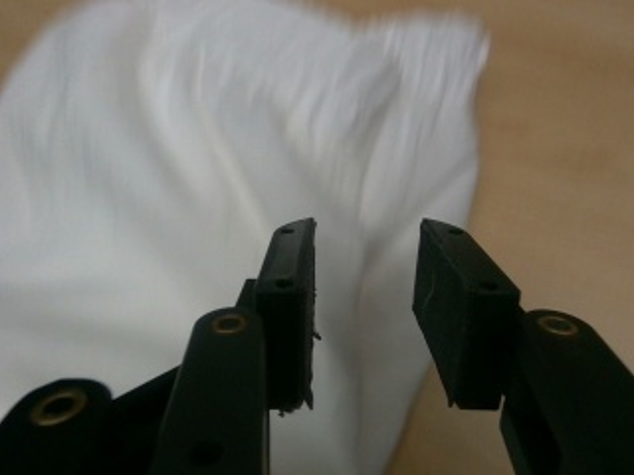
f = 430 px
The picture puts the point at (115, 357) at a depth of 173 mm.
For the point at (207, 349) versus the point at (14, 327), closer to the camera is the point at (207, 349).
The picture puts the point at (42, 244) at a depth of 198 mm.
